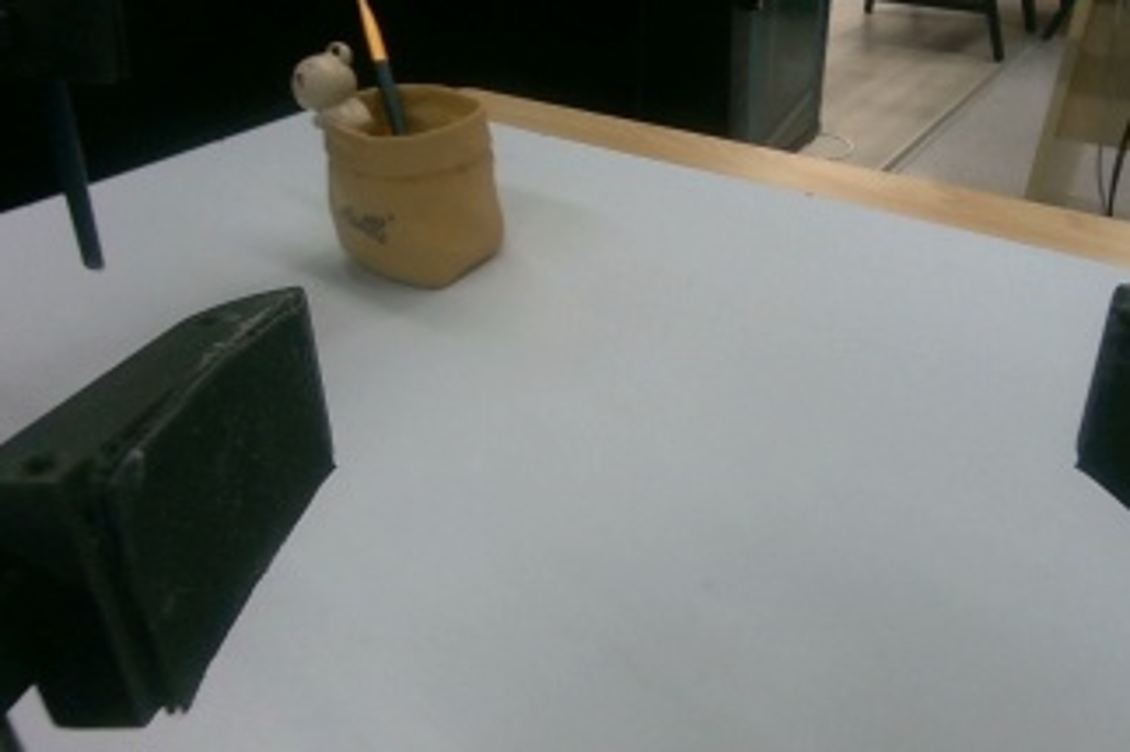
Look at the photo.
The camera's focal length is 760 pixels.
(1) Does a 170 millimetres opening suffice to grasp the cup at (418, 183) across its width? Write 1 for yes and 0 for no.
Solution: 1
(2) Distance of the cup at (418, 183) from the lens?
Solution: 13.2 inches.
